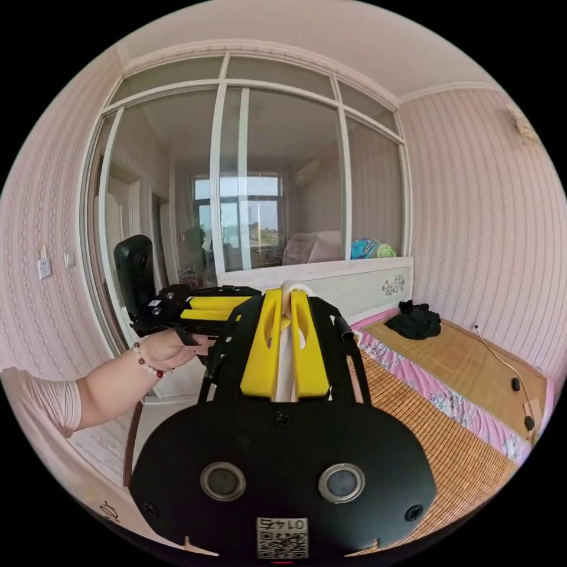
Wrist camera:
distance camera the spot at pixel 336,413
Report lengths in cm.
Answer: 4.5
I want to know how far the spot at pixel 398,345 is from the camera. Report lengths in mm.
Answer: 965
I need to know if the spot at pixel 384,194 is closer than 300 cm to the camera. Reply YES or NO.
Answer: YES
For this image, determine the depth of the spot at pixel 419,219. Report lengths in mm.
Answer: 1323
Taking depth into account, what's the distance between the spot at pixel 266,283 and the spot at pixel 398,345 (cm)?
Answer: 99.7
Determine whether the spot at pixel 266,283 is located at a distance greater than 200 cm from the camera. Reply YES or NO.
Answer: NO
